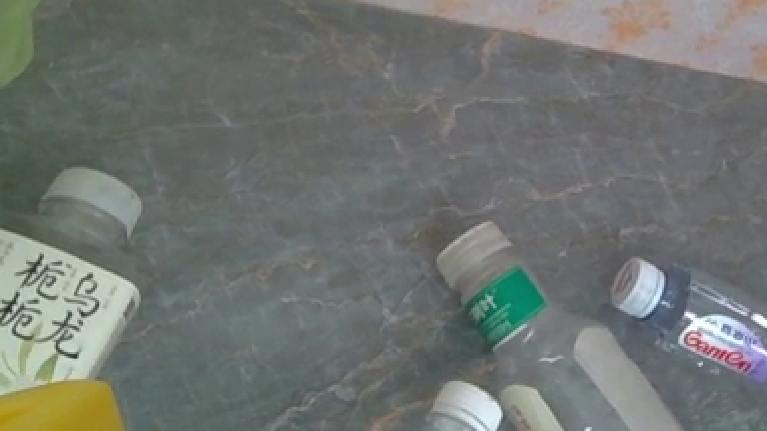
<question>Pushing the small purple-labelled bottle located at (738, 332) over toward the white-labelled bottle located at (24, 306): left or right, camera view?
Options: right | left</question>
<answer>left</answer>
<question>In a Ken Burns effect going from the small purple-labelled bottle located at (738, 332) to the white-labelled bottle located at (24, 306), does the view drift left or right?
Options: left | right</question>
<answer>left</answer>
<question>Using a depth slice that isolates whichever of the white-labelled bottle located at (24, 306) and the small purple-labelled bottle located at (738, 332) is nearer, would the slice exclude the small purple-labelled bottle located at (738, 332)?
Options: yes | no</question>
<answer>yes</answer>
